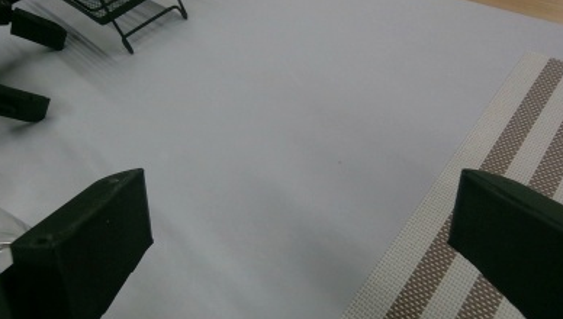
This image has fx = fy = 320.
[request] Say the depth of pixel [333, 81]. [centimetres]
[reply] 22.8
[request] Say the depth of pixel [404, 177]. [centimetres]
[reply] 17.8
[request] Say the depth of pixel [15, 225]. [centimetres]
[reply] 18.1
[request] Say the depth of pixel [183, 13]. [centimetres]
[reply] 29.6
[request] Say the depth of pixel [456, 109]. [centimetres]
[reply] 20.1
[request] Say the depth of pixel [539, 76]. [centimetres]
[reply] 20.8
